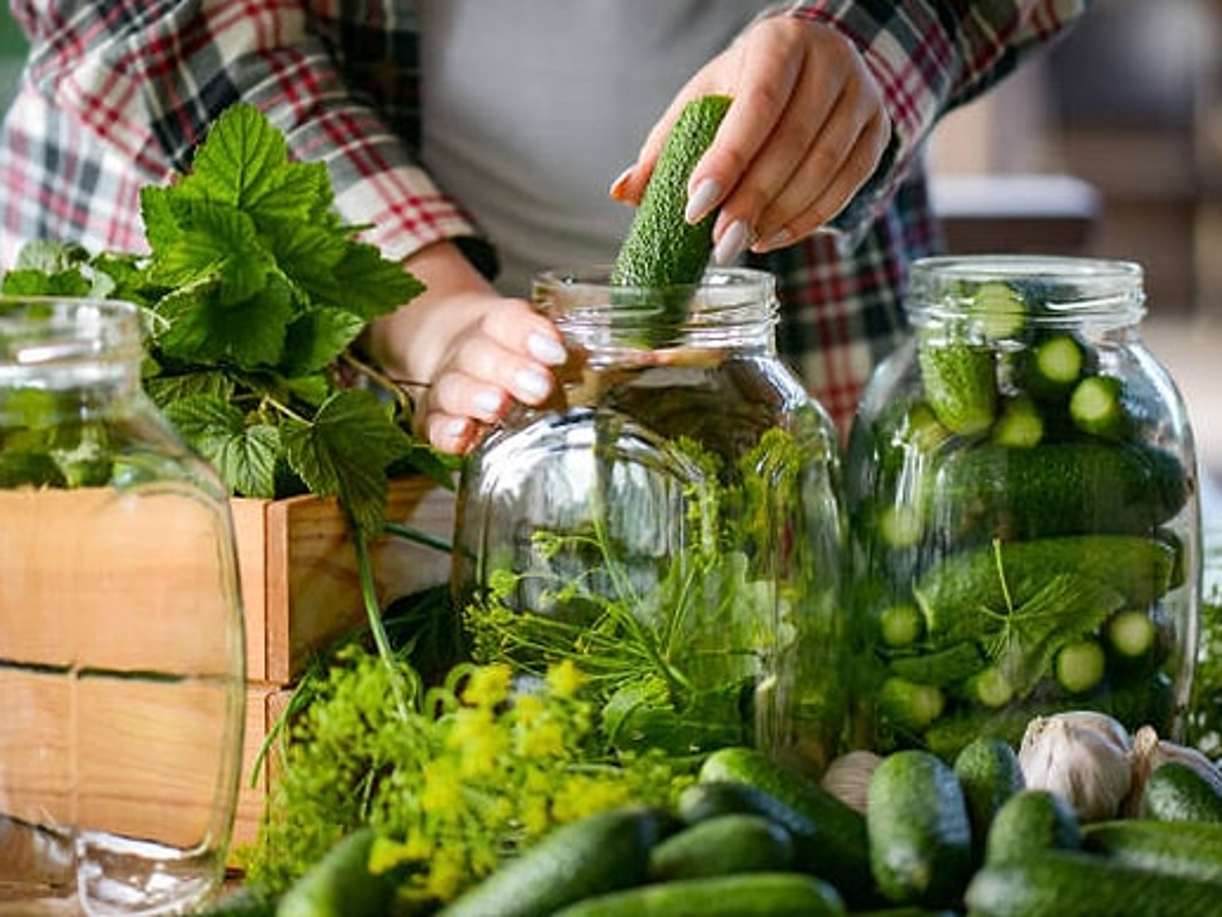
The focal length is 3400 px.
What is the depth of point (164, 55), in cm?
165.9
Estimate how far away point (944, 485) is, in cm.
133.0
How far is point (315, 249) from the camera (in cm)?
134.9
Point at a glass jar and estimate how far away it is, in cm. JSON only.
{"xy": [665, 525], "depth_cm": 126.2}
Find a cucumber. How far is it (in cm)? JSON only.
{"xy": [1031, 573], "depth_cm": 131.2}
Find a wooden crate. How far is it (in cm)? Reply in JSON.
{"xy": [325, 570], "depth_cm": 129.9}
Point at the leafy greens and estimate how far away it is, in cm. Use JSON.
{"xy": [258, 322], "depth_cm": 132.8}
